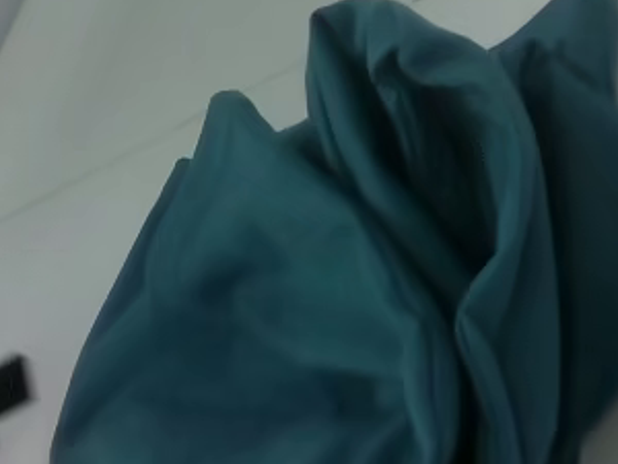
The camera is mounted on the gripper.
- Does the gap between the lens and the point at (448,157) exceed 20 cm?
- Yep
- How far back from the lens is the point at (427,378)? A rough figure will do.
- 34 cm
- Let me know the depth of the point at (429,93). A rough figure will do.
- 38 cm
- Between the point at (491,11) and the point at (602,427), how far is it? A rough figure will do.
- 21 cm
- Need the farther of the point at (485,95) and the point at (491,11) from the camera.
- The point at (491,11)
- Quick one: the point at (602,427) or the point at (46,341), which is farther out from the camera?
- The point at (46,341)
